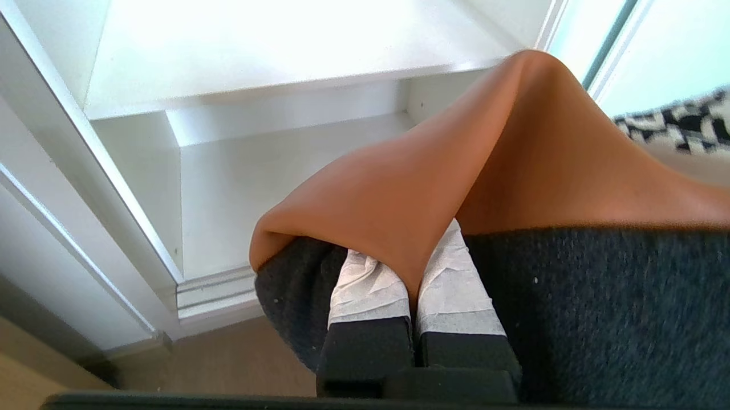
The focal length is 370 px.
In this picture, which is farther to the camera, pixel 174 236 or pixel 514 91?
pixel 174 236

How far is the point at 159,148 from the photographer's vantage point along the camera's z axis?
0.922 m

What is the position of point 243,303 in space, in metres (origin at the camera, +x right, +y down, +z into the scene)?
(-0.293, 0.225, 0.894)

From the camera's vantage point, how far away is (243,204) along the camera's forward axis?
1083 mm

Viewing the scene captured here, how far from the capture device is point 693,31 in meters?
0.768

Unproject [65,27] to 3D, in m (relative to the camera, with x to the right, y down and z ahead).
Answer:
(-0.447, -0.273, 0.550)

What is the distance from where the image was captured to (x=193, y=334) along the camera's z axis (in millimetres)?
894

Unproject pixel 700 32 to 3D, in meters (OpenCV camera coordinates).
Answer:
(0.703, -0.374, 0.776)

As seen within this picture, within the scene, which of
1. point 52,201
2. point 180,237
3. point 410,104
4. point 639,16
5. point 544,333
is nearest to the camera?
point 544,333

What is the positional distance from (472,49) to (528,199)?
738 mm

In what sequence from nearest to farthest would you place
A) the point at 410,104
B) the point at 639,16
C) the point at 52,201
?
the point at 52,201, the point at 639,16, the point at 410,104

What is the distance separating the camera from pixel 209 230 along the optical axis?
1.011m

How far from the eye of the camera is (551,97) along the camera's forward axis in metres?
0.135

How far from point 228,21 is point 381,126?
26.67 inches

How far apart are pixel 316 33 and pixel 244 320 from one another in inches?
27.64

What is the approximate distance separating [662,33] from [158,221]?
1.112 m

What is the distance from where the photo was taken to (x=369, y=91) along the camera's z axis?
1.283m

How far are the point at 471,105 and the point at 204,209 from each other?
3.466 feet

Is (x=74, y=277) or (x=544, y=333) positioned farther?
(x=74, y=277)

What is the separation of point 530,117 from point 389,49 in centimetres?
70.0

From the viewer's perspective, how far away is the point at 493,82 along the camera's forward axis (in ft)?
0.429

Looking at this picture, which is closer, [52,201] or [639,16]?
[52,201]

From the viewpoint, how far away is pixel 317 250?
0.129 metres
